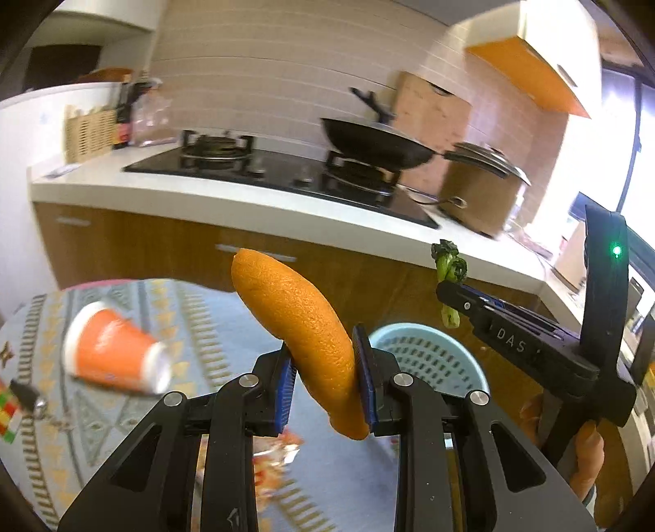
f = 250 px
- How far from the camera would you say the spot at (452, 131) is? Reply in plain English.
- From the viewpoint of this photo, the spot at (452, 131) is 31 in away.
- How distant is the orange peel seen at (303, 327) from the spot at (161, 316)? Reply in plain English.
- The distance of the spot at (161, 316) from the orange peel seen at (303, 327) is about 11 in.
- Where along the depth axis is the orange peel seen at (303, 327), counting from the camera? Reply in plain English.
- The orange peel seen at (303, 327) is at a depth of 4 in.
